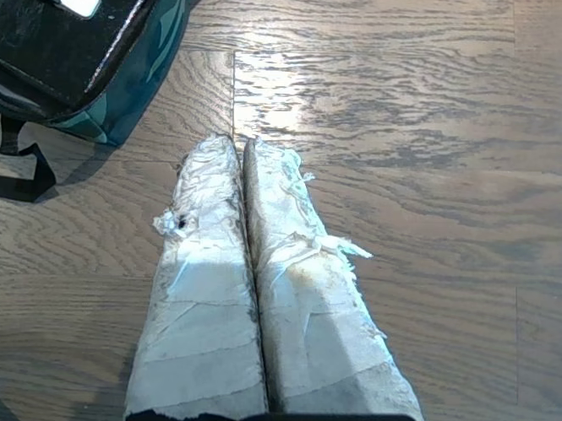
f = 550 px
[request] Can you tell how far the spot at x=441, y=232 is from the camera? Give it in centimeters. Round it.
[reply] roughly 64 cm
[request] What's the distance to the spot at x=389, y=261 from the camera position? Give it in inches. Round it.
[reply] roughly 25 in
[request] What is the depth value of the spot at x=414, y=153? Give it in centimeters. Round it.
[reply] roughly 64 cm
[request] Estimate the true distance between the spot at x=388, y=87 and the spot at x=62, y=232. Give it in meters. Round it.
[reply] roughly 0.40 m
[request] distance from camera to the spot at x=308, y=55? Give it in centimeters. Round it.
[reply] roughly 63 cm
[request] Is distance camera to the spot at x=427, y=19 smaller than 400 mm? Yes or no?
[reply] no
